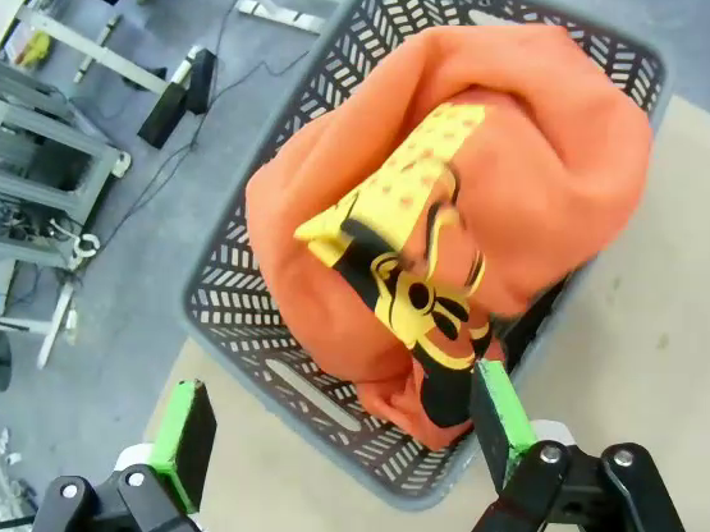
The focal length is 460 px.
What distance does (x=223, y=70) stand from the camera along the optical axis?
1.736 m

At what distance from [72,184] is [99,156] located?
0.220 m

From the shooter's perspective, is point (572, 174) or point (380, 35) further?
point (380, 35)

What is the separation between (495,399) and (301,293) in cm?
16.7

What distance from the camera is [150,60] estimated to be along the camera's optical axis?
6.480 ft

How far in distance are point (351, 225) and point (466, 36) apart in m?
0.111

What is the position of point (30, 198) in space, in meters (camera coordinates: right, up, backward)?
(-1.310, 0.267, -1.541)

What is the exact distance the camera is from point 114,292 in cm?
180.5

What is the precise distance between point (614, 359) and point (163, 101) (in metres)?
1.924

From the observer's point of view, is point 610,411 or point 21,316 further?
point 21,316

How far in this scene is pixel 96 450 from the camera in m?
1.761

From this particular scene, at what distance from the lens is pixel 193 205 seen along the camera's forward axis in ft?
5.495

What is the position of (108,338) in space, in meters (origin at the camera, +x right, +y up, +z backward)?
(-1.059, -0.311, -1.791)

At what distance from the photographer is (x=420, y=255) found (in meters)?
0.184

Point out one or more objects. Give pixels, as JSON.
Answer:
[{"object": "grey mesh basket", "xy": [544, 7]}]

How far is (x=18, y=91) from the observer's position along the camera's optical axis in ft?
5.052

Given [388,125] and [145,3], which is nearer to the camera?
[388,125]

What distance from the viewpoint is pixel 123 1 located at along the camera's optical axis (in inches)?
88.02
